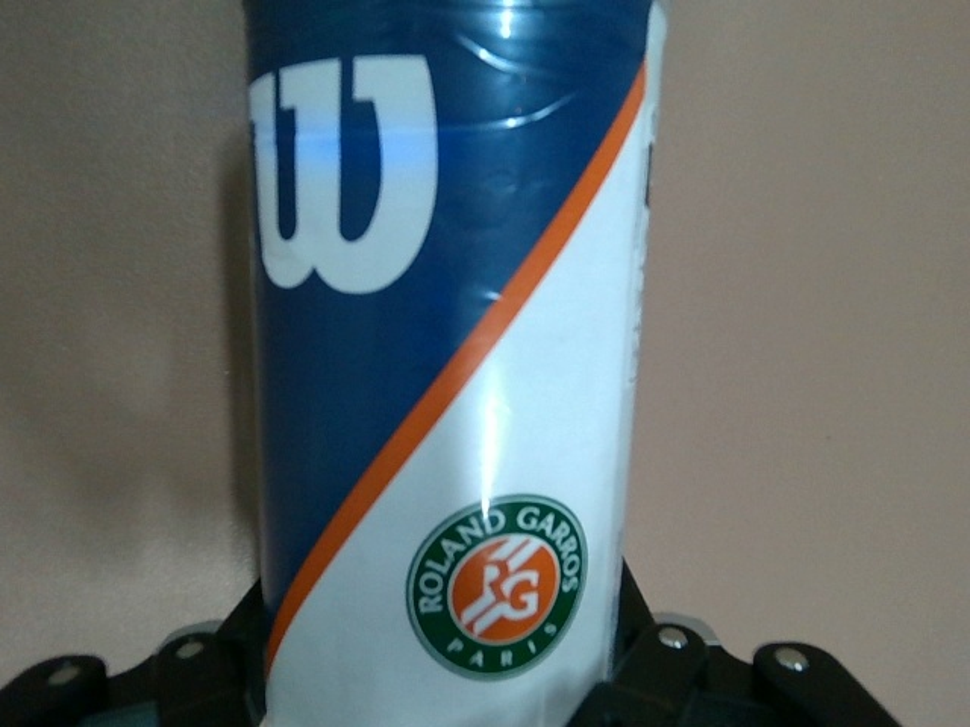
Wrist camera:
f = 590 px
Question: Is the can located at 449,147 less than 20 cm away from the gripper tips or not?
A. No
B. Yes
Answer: B

